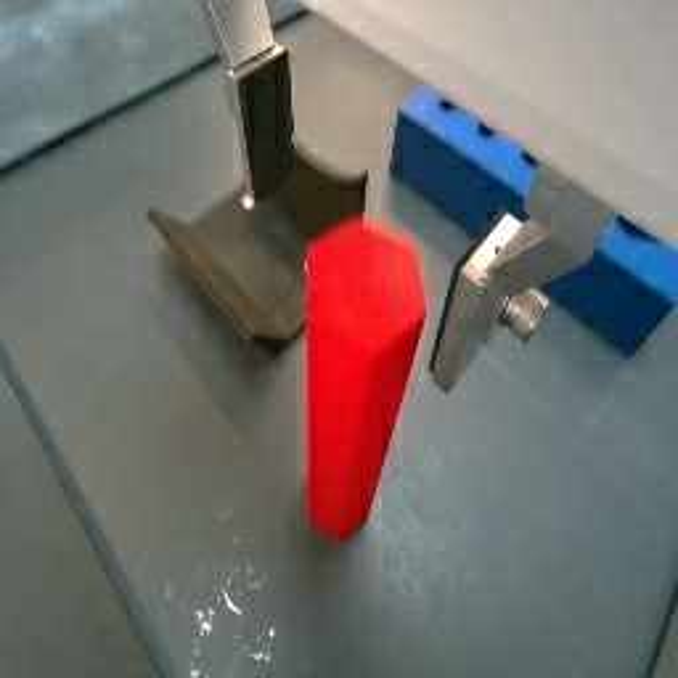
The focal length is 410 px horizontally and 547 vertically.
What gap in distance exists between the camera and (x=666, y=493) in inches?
10.23

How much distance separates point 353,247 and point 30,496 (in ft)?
0.686

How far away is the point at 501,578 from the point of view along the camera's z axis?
23.5 cm

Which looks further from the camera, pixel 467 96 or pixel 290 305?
pixel 290 305

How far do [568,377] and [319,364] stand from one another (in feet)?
0.772

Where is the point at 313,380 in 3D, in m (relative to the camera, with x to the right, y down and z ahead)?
(-0.006, 0.011, 0.146)

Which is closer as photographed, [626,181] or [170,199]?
[626,181]

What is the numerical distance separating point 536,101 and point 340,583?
0.692 ft

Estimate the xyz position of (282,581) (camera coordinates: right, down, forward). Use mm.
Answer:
(-28, 102, 230)

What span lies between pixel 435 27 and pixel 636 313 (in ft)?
0.941

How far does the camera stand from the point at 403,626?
0.222 metres

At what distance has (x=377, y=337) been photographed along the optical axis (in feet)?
0.393

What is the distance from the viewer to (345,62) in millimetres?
465

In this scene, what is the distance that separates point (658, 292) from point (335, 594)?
252 mm

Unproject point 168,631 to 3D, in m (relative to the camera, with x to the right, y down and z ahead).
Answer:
(-0.086, 0.116, 0.216)

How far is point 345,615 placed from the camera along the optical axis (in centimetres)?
22.3

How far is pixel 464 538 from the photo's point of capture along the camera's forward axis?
243 mm

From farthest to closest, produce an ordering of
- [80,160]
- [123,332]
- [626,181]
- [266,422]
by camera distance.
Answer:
[80,160], [123,332], [266,422], [626,181]

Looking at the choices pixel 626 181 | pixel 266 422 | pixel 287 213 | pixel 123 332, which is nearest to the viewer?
pixel 626 181

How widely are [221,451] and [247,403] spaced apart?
2.9cm

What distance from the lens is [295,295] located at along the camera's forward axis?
0.309 meters

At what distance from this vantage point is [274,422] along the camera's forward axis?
0.271 m

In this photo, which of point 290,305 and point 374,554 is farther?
point 290,305
